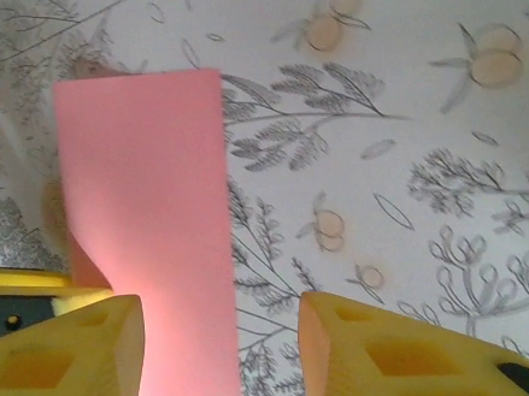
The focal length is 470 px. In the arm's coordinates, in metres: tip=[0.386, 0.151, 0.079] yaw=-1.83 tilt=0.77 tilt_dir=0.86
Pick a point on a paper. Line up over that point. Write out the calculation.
Paper: pixel (146, 198)
Going straight down, the gripper lands at: (364, 229)
Offset right in the picture ≈ -0.099 m
Offset up in the picture ≈ -0.006 m (as if seen from straight overhead; perspective puts the point's pixel above the landing spot)
Picture right, in the arm's axes = (cos(yaw), sin(yaw)) = (cos(-1.83), sin(-1.83)) = (-0.256, -0.967)
Picture up, in the arm's axes = (-sin(yaw), cos(yaw)) = (0.967, -0.256)
Move = offset right × picture right + offset up × picture up = -0.099 × (-0.256, -0.967) + (-0.006) × (0.967, -0.256) = (0.020, 0.097) m
Target = tip + move = (0.386, 0.151) + (0.020, 0.097) = (0.406, 0.248) m
Distance to move = √(0.020² + 0.097²) = 0.099 m
Already lined up (within 0.02 m)? 0.099 ≥ 0.02, so no
